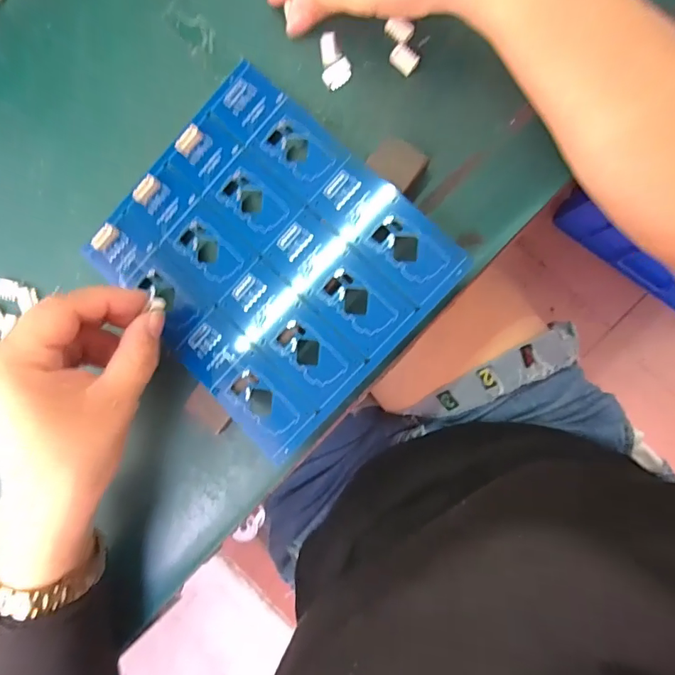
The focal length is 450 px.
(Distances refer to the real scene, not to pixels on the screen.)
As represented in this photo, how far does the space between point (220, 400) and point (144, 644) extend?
0.67 m

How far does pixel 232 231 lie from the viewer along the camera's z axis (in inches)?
10.90

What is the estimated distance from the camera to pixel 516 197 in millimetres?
267

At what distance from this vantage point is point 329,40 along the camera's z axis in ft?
0.89

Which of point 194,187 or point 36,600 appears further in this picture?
point 194,187

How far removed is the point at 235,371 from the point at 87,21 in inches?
9.69

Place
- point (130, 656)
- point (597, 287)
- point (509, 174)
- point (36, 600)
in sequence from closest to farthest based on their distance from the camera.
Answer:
point (36, 600)
point (509, 174)
point (130, 656)
point (597, 287)

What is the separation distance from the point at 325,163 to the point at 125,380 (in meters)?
0.16

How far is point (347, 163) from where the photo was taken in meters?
0.26

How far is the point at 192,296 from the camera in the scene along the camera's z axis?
0.28 metres

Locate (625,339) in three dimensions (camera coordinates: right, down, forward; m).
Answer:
(0.679, 0.004, 1.072)

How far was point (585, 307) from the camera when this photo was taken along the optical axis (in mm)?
1046

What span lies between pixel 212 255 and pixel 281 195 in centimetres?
5.6

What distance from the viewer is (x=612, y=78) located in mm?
221

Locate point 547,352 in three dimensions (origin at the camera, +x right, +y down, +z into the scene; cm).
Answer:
(17.4, 1.2, 37.7)

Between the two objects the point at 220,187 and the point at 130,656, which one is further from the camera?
the point at 130,656

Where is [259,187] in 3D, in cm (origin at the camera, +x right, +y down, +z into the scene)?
(-4.7, -9.0, 27.3)

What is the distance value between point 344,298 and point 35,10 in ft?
0.92

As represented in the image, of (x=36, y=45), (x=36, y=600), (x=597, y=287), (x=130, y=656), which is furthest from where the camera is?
(x=597, y=287)

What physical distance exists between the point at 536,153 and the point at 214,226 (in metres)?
0.19

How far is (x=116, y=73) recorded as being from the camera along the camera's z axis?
0.30m

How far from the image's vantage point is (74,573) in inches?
9.19
